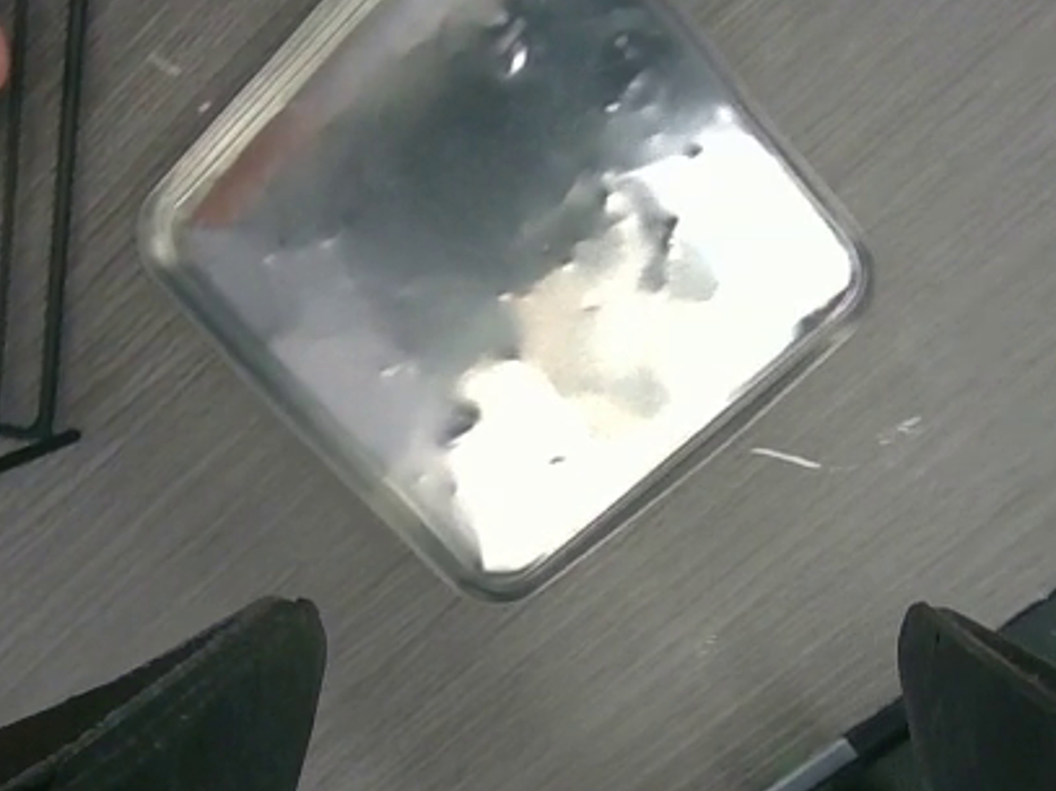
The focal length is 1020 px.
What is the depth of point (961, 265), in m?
0.34
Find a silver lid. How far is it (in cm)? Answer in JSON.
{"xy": [499, 229], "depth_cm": 33.8}
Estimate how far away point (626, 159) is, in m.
0.33
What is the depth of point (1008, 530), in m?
0.36
